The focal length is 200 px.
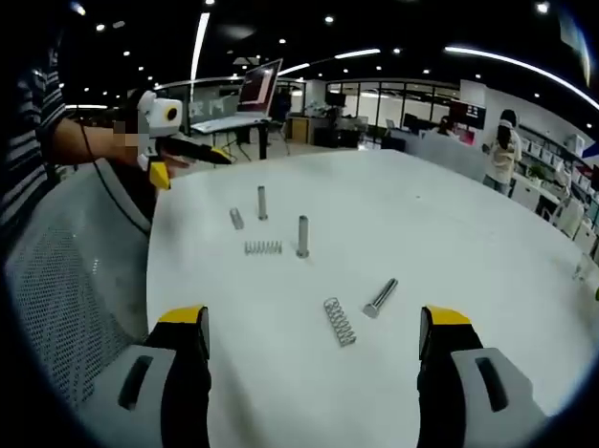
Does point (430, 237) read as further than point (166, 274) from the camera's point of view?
Yes

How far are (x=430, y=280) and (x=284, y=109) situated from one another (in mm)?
5976

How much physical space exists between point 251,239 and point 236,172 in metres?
0.372

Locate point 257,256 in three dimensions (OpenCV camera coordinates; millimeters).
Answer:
(-56, 44, 268)

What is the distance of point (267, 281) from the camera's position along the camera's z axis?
0.753 ft

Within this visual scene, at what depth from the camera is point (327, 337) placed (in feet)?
0.547

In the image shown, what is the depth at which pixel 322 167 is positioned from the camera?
0.650 metres

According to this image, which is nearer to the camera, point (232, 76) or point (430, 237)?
point (430, 237)

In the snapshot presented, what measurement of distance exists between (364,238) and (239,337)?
0.230 m

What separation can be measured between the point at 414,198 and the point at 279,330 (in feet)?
1.497

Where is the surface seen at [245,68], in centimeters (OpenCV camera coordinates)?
(-157.8, -437.2, 432.0)

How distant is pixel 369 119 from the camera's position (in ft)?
16.276

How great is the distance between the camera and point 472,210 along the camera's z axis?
0.417 m

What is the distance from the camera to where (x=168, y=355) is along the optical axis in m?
0.058

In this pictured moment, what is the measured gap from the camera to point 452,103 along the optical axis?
241.2 centimetres

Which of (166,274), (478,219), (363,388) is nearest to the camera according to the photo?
(363,388)

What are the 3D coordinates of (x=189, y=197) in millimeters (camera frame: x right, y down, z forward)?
(-266, -64, 439)

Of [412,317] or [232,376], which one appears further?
[412,317]

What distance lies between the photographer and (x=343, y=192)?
46.7 cm

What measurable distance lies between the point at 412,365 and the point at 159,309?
270 millimetres

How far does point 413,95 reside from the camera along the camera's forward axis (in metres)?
3.969

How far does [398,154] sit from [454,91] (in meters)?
4.993

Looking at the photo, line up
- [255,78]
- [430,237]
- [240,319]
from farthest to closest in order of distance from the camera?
[255,78]
[430,237]
[240,319]
